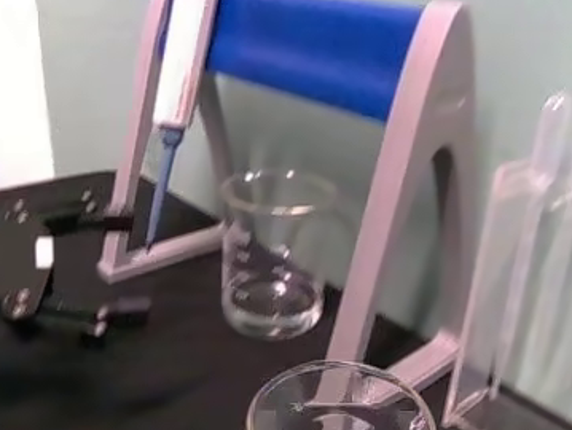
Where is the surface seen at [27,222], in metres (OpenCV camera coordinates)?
(-0.152, 0.004, 0.373)

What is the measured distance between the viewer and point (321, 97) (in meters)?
0.41

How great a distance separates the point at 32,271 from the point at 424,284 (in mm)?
308

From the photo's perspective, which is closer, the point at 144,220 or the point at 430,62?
the point at 430,62

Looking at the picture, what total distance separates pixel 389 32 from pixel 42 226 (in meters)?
0.23

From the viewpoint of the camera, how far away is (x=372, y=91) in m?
0.38

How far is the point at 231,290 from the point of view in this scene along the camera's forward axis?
1.687 feet

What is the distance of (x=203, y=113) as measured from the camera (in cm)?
60.1

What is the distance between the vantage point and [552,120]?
0.34 metres

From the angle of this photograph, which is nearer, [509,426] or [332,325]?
[509,426]

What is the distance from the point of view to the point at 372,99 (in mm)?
379

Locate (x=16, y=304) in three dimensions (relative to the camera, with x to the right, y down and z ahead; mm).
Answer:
(-141, 48, 332)

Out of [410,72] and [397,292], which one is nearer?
[410,72]

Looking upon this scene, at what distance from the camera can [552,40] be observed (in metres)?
0.39

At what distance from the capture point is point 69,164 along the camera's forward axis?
3.487 feet

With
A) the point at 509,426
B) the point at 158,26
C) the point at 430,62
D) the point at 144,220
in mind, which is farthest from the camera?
the point at 144,220

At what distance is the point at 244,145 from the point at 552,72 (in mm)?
345

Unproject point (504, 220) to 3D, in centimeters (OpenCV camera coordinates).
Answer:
(13.0, 0.3, 37.0)

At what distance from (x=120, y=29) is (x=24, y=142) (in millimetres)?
362

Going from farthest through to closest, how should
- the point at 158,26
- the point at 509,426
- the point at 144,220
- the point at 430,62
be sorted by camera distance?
1. the point at 144,220
2. the point at 158,26
3. the point at 509,426
4. the point at 430,62

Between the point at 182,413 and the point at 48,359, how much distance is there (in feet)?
0.39

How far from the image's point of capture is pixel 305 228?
482mm

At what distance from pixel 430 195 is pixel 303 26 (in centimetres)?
16.1
